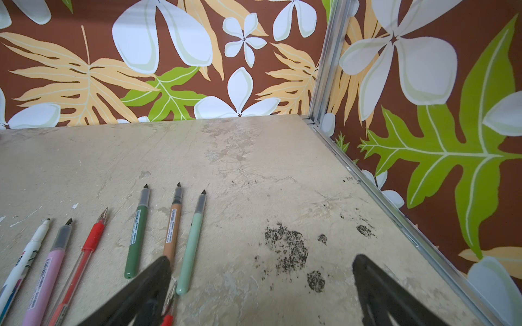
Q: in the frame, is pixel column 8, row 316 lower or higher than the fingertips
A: lower
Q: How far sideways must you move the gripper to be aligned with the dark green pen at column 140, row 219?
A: left: 5.6 inches
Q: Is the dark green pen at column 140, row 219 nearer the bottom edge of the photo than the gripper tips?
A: no
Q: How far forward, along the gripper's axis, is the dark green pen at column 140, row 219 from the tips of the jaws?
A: about 4.0 inches
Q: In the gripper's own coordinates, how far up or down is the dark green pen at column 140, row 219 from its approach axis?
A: down: 2.5 inches
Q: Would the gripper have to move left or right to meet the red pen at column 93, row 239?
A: left
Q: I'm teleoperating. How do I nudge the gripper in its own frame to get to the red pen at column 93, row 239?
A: left: 7.1 inches, then down: 2.7 inches, then forward: 3.0 inches
